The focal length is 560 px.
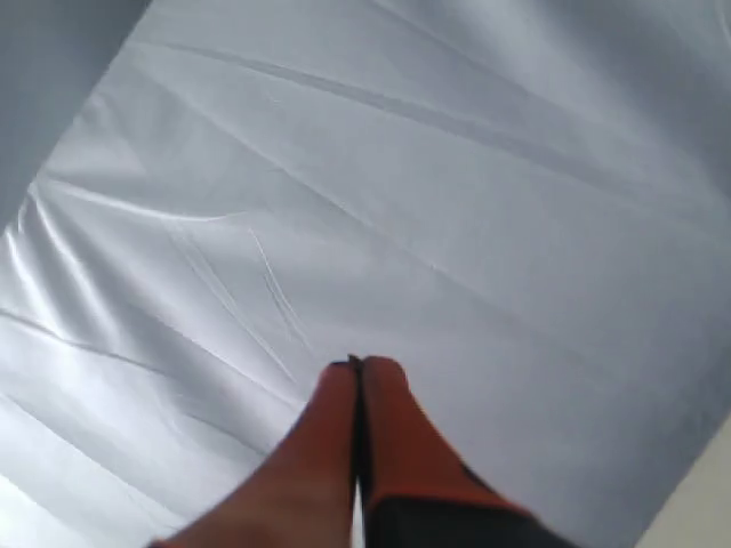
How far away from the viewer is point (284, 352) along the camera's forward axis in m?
0.725

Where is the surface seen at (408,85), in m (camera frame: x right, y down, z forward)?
(0.054, -0.202, 0.691)

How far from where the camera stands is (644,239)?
2.152 feet

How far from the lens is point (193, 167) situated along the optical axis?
743 millimetres

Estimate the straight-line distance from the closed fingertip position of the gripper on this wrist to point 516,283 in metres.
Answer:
0.595

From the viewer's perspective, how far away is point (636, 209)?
65.5 centimetres

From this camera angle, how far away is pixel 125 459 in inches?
30.21

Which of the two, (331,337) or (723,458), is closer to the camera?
(723,458)

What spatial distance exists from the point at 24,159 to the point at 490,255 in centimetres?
62.7

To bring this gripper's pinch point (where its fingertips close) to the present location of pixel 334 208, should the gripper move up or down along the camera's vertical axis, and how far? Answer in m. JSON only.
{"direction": "up", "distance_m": 0.084}

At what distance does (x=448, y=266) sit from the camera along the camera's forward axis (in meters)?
0.695

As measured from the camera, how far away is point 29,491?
79.7 cm

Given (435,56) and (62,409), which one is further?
(62,409)

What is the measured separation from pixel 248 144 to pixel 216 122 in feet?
0.174

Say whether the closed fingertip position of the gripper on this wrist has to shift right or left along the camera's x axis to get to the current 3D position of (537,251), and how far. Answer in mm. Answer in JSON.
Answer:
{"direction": "right", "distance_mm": 209}

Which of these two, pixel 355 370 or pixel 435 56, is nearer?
pixel 355 370

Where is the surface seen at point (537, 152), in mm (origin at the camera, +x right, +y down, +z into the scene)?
(206, -116, 671)

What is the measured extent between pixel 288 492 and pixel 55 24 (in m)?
0.827

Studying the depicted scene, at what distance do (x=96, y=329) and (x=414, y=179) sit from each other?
46.9cm

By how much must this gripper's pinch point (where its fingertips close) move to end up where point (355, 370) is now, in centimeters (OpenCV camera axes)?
(-0.1, -0.9, -1.3)

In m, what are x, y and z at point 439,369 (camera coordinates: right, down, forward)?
(0.095, 0.151, 0.711)

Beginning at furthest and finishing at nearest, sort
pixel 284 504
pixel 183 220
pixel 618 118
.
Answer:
pixel 183 220
pixel 618 118
pixel 284 504

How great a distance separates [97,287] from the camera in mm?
759

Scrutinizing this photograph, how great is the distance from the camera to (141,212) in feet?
2.469

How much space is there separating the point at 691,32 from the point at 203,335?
0.676 metres

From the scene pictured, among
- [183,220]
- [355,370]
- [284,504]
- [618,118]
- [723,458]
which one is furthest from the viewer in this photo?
[183,220]

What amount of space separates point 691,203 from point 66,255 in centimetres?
78.4
